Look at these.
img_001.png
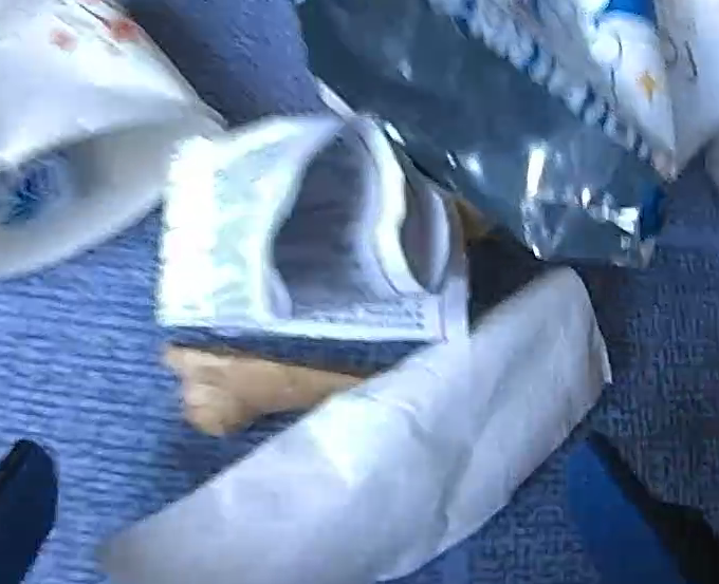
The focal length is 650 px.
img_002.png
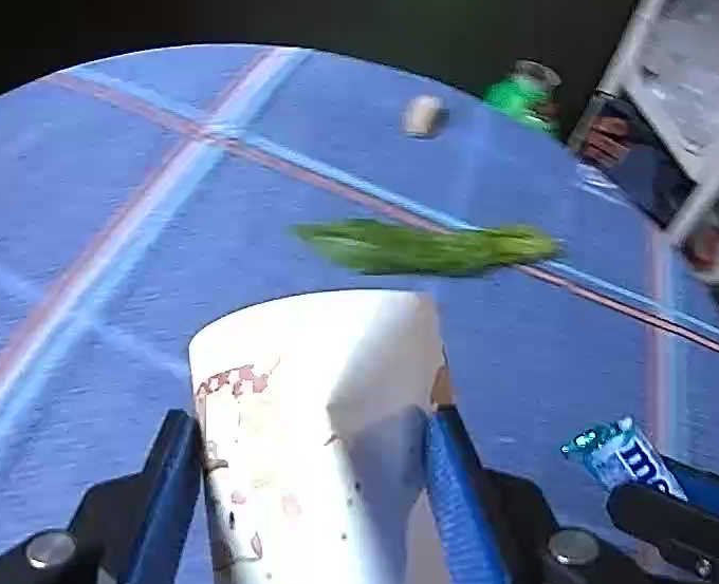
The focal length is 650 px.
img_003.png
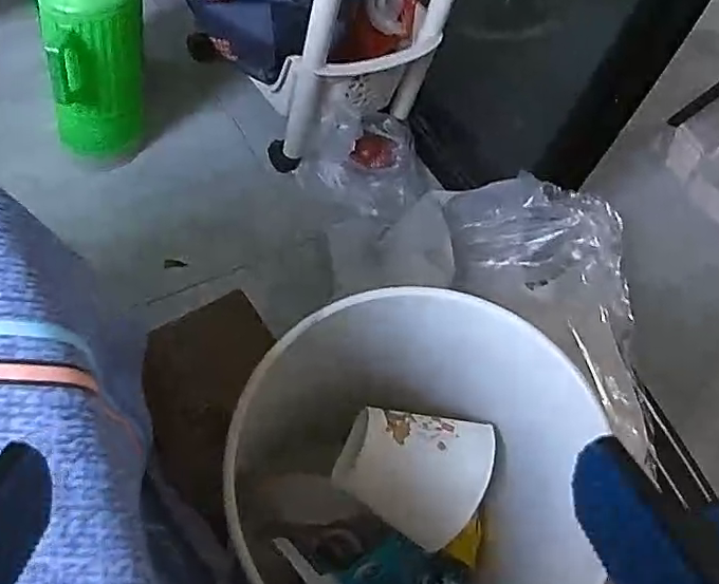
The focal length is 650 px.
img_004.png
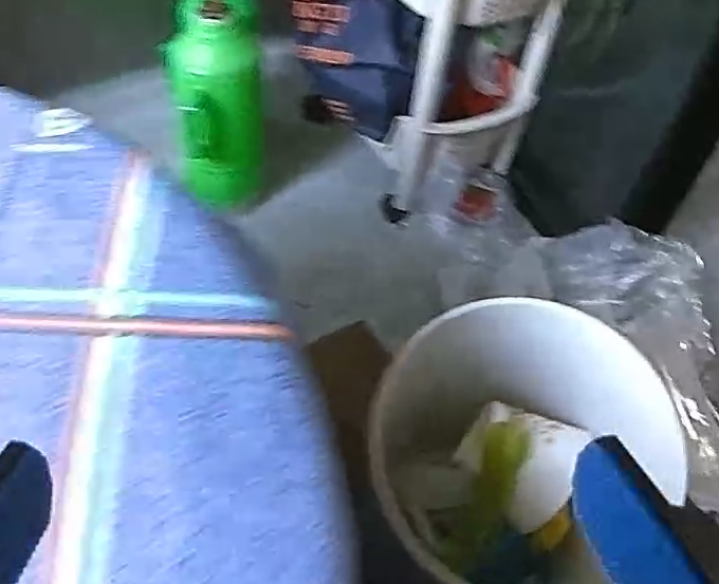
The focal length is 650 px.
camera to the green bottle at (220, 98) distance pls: 82.7 cm
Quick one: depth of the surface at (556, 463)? 42.8 cm
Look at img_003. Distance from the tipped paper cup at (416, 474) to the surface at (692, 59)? 163.6 cm
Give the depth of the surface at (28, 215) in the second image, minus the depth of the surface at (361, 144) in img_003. -61.8 cm
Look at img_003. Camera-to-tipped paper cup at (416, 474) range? 36.6 cm
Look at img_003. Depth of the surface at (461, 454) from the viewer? 37.2 cm
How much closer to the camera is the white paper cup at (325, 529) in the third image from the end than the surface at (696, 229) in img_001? 11.4 cm
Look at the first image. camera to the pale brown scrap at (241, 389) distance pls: 14.8 cm
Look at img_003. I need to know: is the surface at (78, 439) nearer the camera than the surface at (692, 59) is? Yes
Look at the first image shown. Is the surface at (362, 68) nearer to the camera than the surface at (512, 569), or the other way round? The surface at (362, 68)
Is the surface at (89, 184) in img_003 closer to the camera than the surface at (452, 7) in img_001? No
